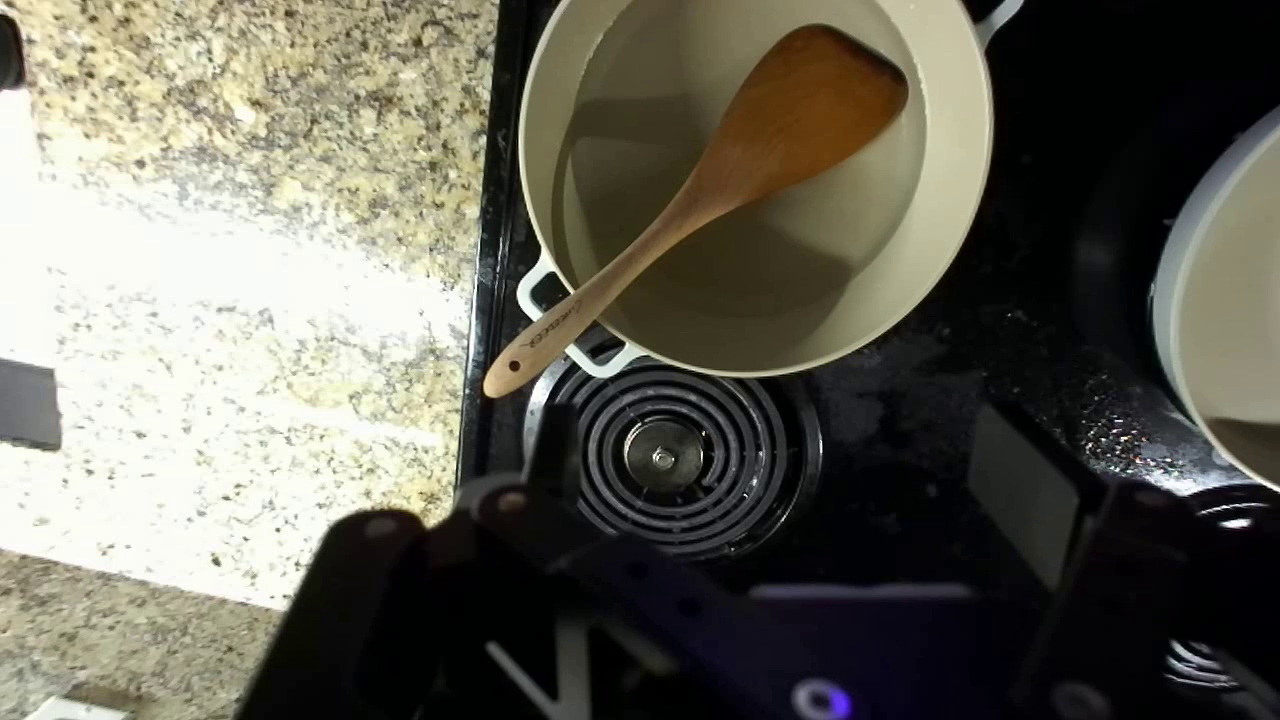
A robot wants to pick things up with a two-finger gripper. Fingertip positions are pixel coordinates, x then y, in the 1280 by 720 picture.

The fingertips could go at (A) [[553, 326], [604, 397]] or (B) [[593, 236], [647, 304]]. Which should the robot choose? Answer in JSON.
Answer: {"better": "B", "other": "slips"}

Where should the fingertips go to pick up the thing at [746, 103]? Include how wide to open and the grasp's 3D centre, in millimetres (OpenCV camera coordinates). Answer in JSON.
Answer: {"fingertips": [[617, 229], [658, 280]], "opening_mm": 38, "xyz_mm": [-4, -62, 427]}

